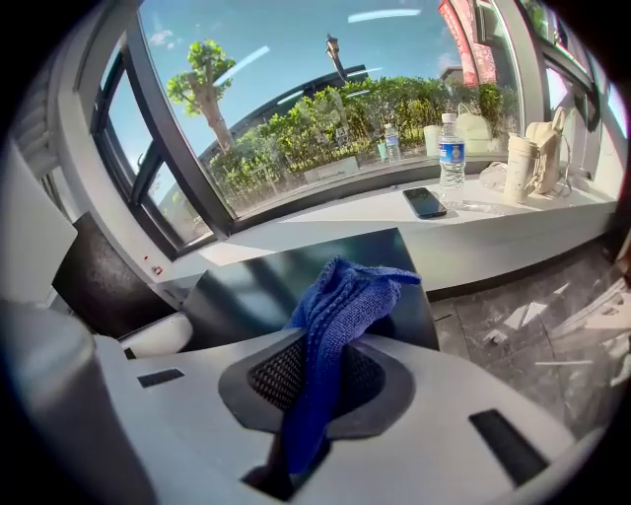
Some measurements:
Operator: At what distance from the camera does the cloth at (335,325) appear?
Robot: Around 6.8cm.
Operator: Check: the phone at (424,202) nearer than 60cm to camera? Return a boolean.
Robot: true
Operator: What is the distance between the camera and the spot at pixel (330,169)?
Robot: 61.1cm, roughly.
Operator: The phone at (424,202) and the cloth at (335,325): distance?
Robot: Looks like 44.1cm.
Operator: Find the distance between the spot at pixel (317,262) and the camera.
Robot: Looks like 19.5cm.
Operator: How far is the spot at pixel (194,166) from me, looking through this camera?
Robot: Looks like 57.0cm.
